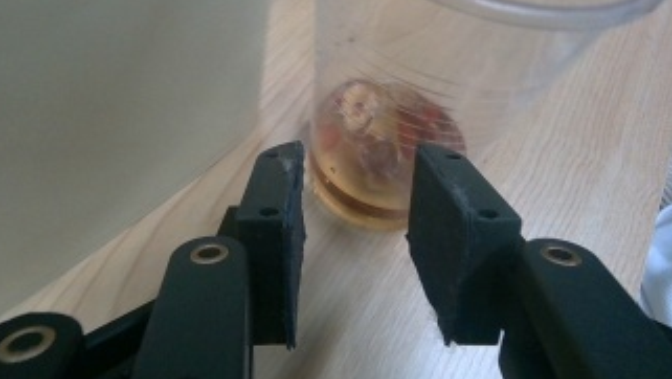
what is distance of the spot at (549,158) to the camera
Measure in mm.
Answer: approximately 177 millimetres
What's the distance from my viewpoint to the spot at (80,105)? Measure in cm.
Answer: approximately 9.2 centimetres
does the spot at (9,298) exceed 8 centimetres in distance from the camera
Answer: yep
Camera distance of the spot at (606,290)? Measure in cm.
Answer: approximately 6.3 centimetres
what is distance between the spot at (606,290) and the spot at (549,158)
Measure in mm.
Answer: approximately 126 millimetres
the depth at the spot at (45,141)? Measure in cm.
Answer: approximately 9.1 centimetres
